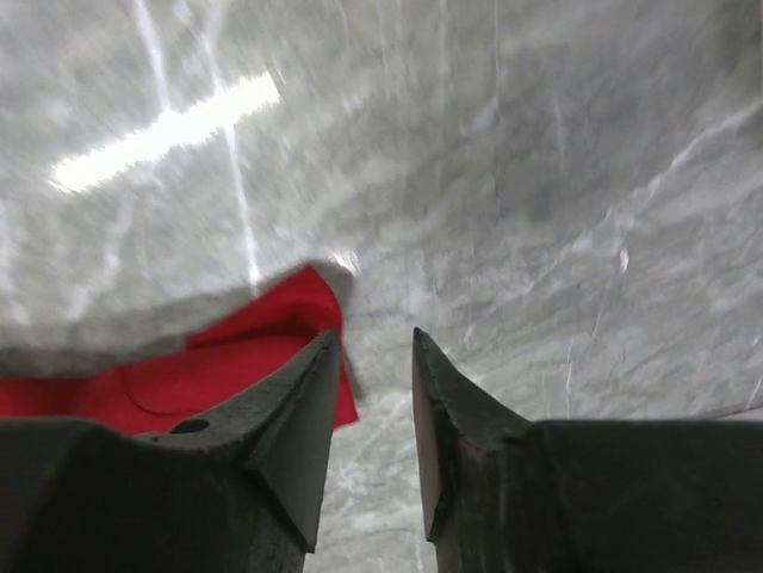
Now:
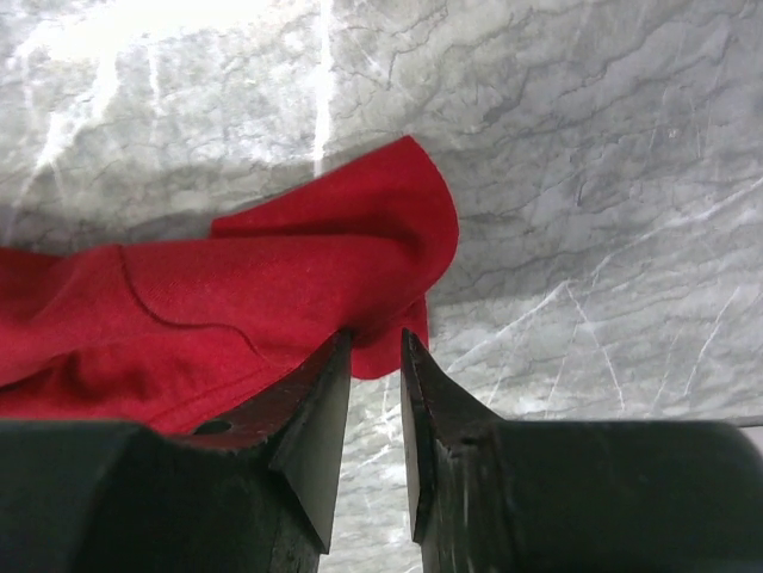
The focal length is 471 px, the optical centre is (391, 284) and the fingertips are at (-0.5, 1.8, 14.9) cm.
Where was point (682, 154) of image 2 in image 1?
[496, 253]
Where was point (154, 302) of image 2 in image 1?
[145, 400]
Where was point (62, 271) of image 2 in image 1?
[86, 389]
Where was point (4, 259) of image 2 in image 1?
[43, 386]
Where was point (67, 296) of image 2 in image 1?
[88, 405]
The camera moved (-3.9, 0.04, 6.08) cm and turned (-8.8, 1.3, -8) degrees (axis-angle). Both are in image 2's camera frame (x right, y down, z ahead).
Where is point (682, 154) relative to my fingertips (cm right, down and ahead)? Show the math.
Same point in image 1: (496, 253)
Lens distortion: small
With the camera's turn undone = (496, 253) rotated by (8.8, -1.3, 8) degrees = (495, 194)
Disparity in x = 495 - 682 = -187 px
Pixels from centre = 495 - 391 = 104 px
Depth = (focal length · move right - pixels from centre · move ahead) / disparity = (471 · (-3.9) - 104 · 6.08) / (-187) = (-1836.9 - 632.32) / (-187) = -2469.22 / (-187) = 13.2 cm
Right of the camera ≈ 8.3 cm
Down from the camera ≈ -3.7 cm
Offset = (right, down, depth) - fingertips = (8.3, -3.7, 13.2) - (-0.5, 1.8, 14.9) = (8.8, -5.5, -1.7) cm
Is that point where the fingertips would close? no
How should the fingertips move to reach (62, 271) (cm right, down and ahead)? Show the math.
Same point in image 1: (86, 389)
Lens distortion: small
With the camera's turn undone = (86, 389) rotated by (8.8, -1.3, 8) degrees = (69, 272)
Disparity in x = 69 - 62 = 7 px, too small to triangulate
Estimated depth ≈ 15.0 cm
Right of the camera = (x - centre x) · depth / focal length = (62 - 391) · 15.0 / 471 = -10.5 cm
Down from the camera = (y - centre y) · depth / focal length = (271 - 284) · 15.0 / 471 = -0.4 cm
Offset = (right, down, depth) - fingertips = (-10.5, -0.4, 15.0) - (-0.5, 1.8, 14.9) = (-10.0, -2.2, 0.1) cm
Is that point where the fingertips would close? no
